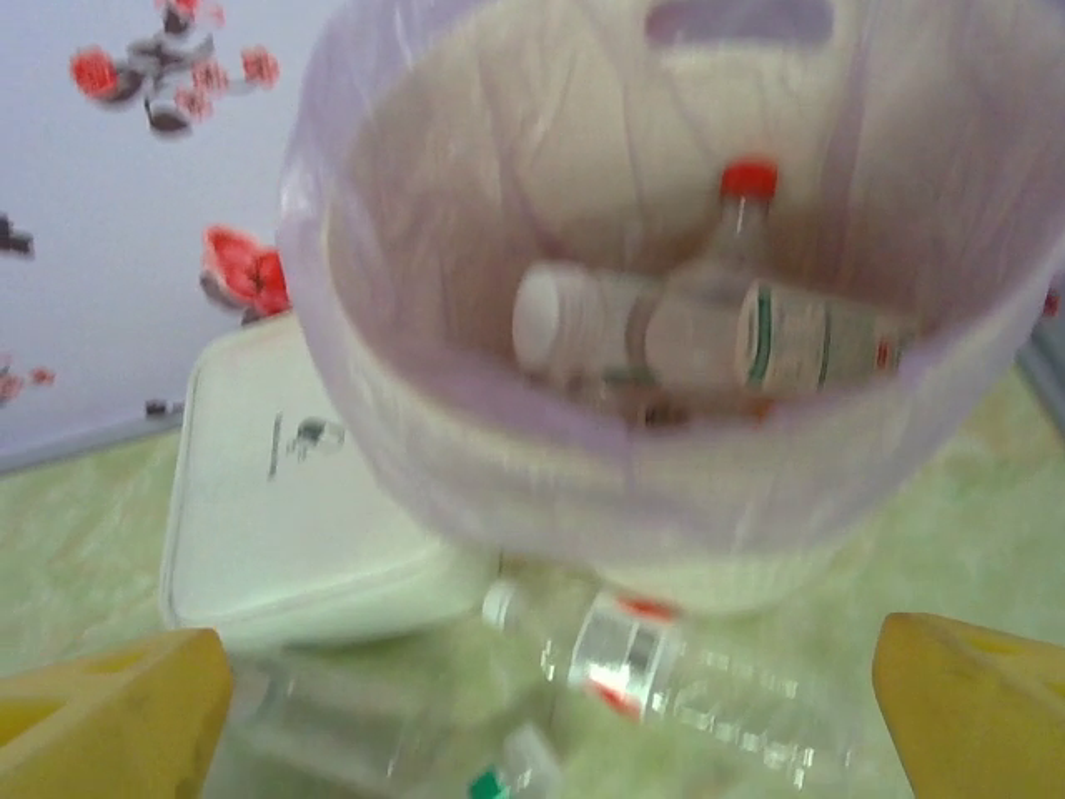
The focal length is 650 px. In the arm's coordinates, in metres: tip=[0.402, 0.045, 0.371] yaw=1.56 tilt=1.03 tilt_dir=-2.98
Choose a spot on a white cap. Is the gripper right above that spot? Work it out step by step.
White cap: at (501, 595)
Spot straight below the gripper: (714, 776)
Offset right in the picture ≈ -0.116 m
Offset up in the picture ≈ 0.104 m
Picture right, in the arm's axes = (cos(yaw), sin(yaw)) = (cos(1.56), sin(1.56)) = (0.011, 1.000)
Picture up, in the arm's axes = (-sin(yaw), cos(yaw)) = (-1.000, 0.011)
Move = offset right × picture right + offset up × picture up = -0.116 × (0.011, 1.000) + 0.104 × (-1.000, 0.011) = (-0.105, -0.115) m
Goal = tip + move = (0.402, 0.045) + (-0.105, -0.115) = (0.297, -0.070) m
Length of the move = √((-0.105)² + (-0.115)²) = 0.156 m
Lined up (within 0.02 m)? 0.156 ≥ 0.02, so no
